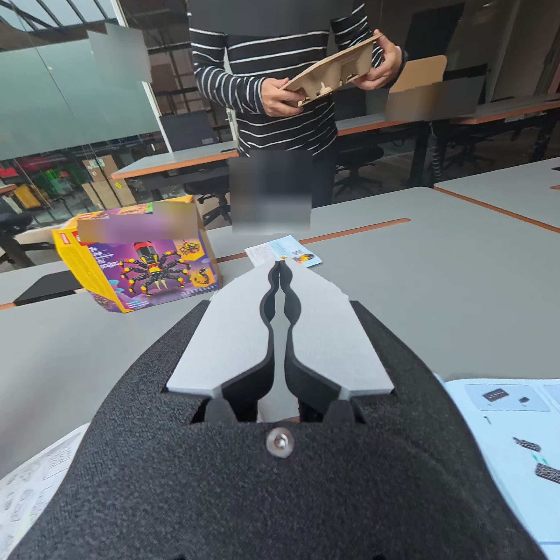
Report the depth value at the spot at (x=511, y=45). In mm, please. 3422 mm
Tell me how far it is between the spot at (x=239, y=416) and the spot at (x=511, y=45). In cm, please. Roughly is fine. 587 cm
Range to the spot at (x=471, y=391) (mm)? 203 mm
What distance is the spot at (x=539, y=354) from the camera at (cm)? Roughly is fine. 22 cm
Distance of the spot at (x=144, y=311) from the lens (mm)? 364 mm
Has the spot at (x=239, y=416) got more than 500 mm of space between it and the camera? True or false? false
